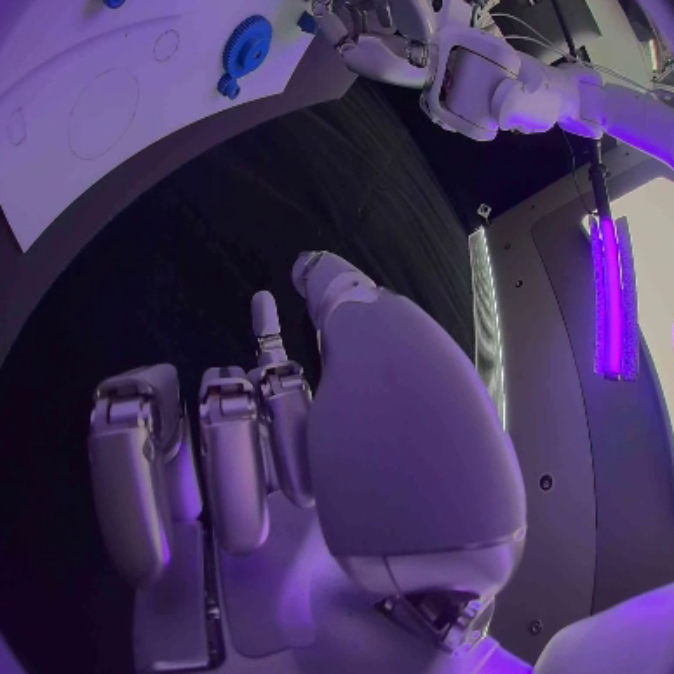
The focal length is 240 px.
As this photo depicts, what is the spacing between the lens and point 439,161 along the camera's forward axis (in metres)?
2.43

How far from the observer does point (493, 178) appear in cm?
225.5

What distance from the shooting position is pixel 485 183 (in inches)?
92.88

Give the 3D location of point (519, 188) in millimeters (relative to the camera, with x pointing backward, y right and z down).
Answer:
(-2133, 2207, -1437)

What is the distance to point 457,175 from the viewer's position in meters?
2.45

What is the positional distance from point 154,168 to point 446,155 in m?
3.09

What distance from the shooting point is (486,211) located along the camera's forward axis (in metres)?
2.56

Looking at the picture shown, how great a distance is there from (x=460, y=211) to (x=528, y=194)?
923 mm

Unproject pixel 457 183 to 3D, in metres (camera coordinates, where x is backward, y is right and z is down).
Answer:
(-2.522, 1.518, -1.550)

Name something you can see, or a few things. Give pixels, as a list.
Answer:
- board (93, 121)

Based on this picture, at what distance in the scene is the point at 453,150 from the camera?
2.27 meters

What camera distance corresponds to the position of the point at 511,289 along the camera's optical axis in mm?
1861

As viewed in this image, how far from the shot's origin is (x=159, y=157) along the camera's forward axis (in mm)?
198
